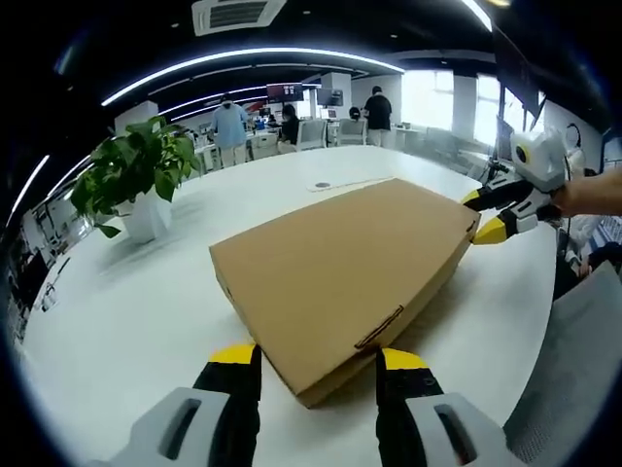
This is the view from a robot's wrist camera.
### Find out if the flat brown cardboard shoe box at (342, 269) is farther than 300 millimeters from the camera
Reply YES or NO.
NO

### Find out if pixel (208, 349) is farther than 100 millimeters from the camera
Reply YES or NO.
YES

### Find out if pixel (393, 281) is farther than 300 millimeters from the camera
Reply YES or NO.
NO

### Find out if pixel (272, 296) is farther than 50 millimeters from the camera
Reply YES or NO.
YES

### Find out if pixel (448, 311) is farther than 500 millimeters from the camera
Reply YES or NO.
NO

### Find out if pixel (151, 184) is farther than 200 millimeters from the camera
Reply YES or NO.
YES

